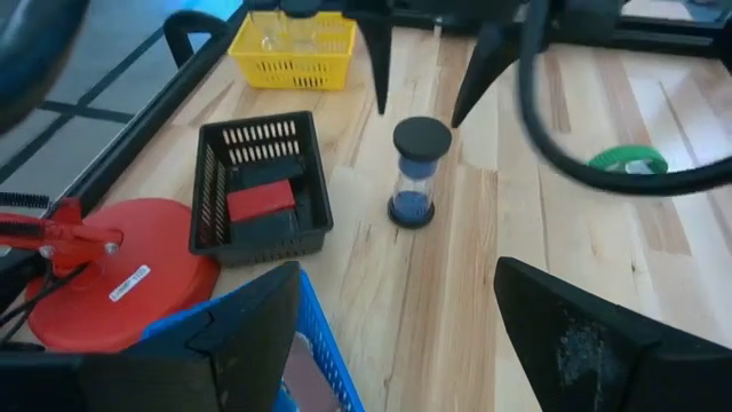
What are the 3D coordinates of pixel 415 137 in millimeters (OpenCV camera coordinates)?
(37, -56, 290)

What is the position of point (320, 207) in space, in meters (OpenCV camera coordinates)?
(-0.041, -0.002, 0.323)

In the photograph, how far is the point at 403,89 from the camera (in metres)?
0.49

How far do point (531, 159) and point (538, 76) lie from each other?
0.17 m

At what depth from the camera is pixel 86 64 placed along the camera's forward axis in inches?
83.17

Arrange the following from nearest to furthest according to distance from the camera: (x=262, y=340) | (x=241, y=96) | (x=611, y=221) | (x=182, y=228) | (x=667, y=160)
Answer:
(x=262, y=340), (x=182, y=228), (x=611, y=221), (x=667, y=160), (x=241, y=96)

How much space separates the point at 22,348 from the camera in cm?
26.9

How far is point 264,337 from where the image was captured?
77mm

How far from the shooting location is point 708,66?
1.718 feet

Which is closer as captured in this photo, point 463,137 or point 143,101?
point 463,137

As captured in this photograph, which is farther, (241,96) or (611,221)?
(241,96)

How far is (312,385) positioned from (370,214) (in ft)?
0.58

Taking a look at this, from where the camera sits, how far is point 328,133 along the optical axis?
0.44m

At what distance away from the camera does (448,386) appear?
0.894ft

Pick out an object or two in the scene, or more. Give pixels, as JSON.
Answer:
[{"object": "black mesh basket", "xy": [261, 188]}]

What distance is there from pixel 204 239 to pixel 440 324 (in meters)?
0.20

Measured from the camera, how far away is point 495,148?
0.43m

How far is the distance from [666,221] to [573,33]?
0.862 feet
